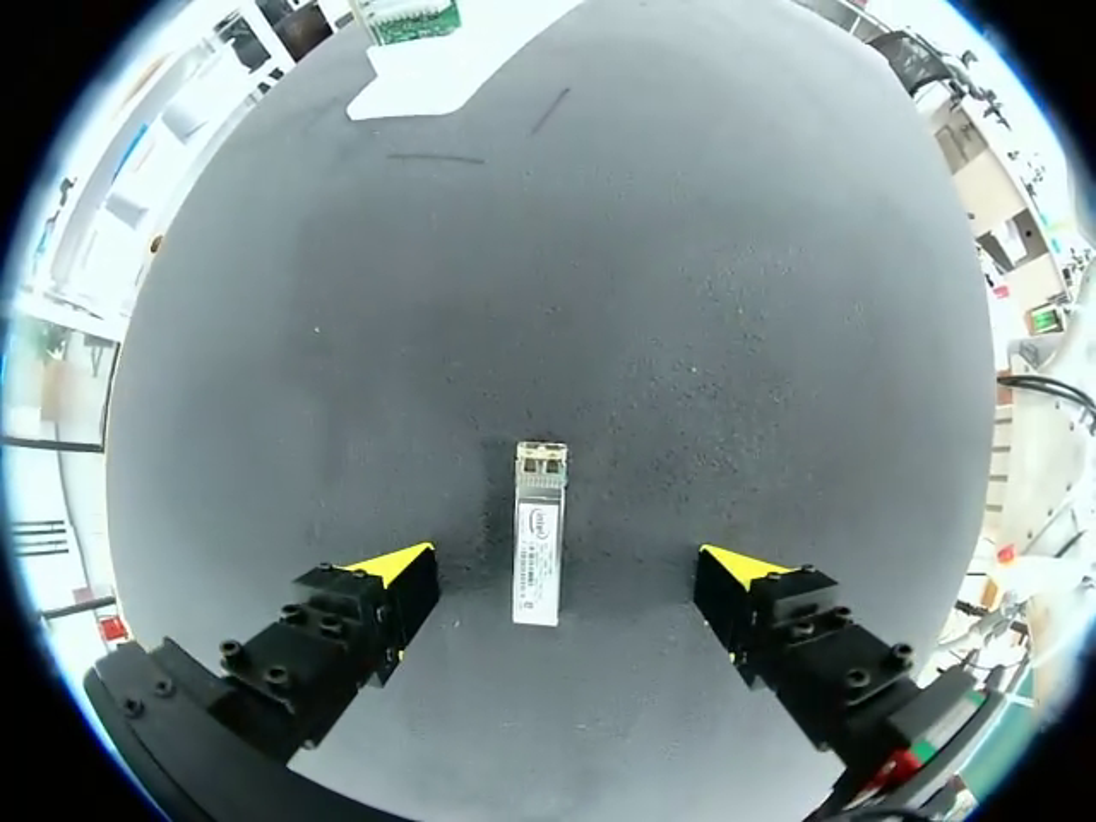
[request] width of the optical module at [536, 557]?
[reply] It's about 14 mm across.
